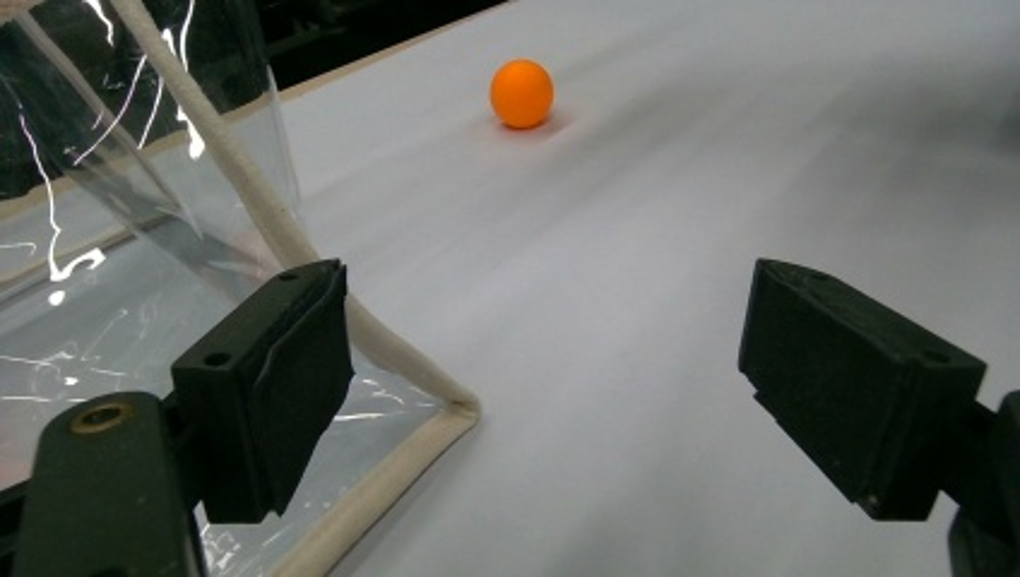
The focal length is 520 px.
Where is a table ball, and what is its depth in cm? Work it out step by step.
Pixel: (520, 92)
Endpoints: (522, 58), (522, 128)
Size in the image = 128 − 58 = 70 px
Real size ≈ 4.1 cm
Distance = focal length × real size / size in the image = 520 × 4.1 / 70 = 30.5 cm
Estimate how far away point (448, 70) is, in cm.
43.9
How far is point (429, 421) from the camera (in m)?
0.171
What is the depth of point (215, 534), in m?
0.149
